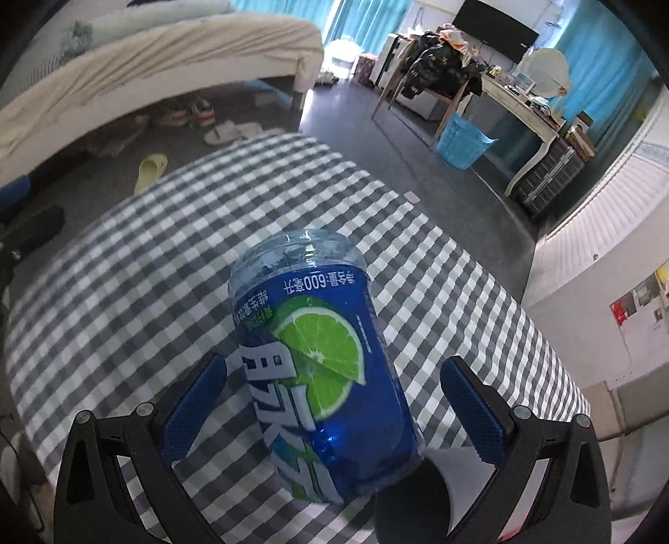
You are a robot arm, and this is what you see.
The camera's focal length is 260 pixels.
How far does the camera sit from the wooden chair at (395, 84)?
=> The camera is 1.369 m from the wooden chair at (395, 84).
